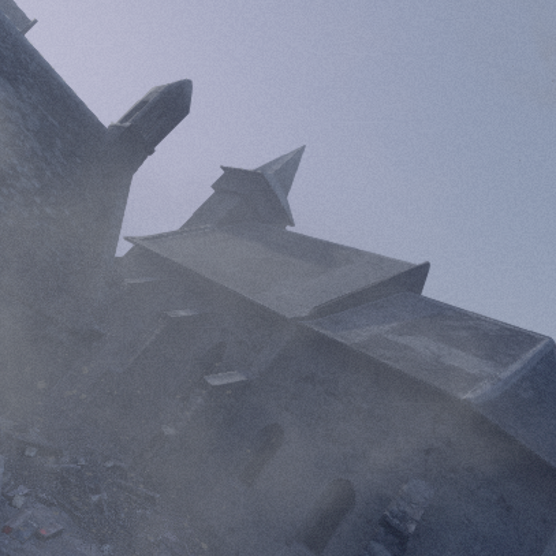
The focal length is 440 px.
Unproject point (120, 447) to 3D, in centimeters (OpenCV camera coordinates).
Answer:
(-543, 595, 1506)

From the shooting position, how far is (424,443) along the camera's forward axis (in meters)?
10.4

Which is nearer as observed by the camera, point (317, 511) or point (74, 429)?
point (317, 511)

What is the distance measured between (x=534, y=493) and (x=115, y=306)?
16963 mm

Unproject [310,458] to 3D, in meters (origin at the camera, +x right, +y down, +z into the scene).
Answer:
(0.93, 5.02, 11.63)

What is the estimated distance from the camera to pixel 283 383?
13791 mm

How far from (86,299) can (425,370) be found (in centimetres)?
969

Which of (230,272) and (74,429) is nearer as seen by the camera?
(74,429)

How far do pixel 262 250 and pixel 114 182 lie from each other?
777cm

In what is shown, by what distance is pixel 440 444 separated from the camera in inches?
399

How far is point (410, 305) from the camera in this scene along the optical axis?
16.7m

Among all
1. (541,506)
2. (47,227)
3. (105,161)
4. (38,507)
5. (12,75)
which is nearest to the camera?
(38,507)

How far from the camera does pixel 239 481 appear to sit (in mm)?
12514

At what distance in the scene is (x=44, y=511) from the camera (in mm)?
8590

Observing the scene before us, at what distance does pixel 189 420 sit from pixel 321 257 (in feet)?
35.0

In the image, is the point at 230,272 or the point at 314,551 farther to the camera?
the point at 230,272

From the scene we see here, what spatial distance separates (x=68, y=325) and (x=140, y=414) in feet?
16.6

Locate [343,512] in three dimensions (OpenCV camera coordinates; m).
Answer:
(1.67, 5.96, 10.44)

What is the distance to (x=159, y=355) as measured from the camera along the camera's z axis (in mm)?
16532

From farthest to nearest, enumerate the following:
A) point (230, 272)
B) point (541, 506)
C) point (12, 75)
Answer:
point (230, 272), point (12, 75), point (541, 506)

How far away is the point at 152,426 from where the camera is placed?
588 inches

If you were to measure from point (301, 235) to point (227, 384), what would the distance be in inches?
510

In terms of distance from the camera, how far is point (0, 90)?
1374 centimetres
